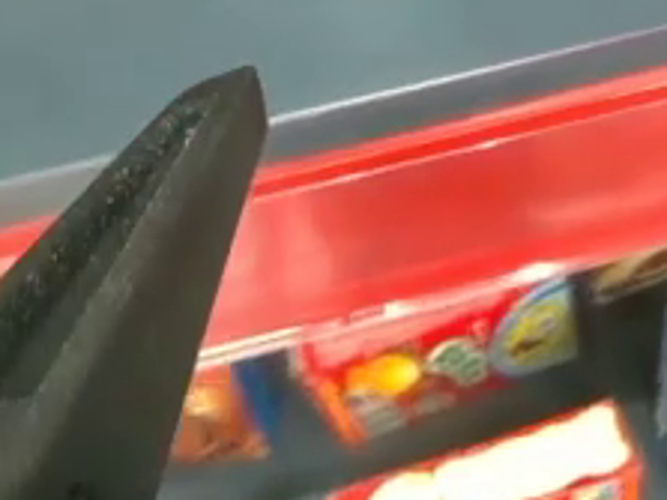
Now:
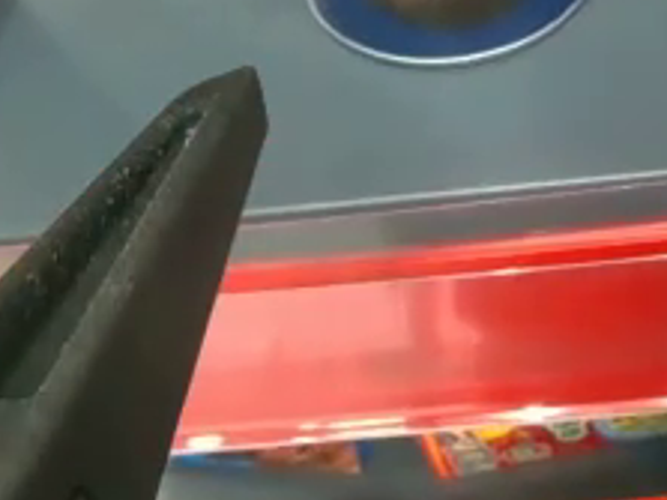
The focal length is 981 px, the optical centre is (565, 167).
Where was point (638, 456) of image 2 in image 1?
[538, 385]
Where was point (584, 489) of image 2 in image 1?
[494, 422]
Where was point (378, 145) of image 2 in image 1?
[314, 61]
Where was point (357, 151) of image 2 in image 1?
[296, 68]
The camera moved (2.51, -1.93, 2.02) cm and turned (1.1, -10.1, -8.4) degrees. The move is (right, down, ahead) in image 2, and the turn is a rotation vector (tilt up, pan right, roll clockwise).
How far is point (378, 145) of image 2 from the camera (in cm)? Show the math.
Same point in image 1: (314, 61)
Lens distortion: small
Corrected for the turn = (314, 61) rotated by (-1.1, 10.1, 8.4) degrees = (508, 61)
Shift in x = 508 - 378 = 130 px
Pixels from centre = 508 - 565 = -57 px
Depth = (focal length * move right - pixels from centre * move ahead) / shift = (981 * 2.51 - (-57) * 2.02) / 130 = (2462.31 - (-115.14)) / 130 = 2577.45 / 130 = 19.8 cm
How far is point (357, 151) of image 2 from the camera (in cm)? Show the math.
Same point in image 1: (296, 68)
Lens distortion: small
Corrected for the turn = (296, 68) rotated by (-1.1, 10.1, 8.4) degrees = (490, 65)
Shift in x = 490 - 357 = 133 px
Pixels from centre = 490 - 565 = -75 px
Depth = (focal length * move right - pixels from centre * move ahead) / shift = (981 * 2.51 - (-75) * 2.02) / 133 = (2462.31 - (-151.5)) / 133 = 2613.81 / 133 = 19.7 cm
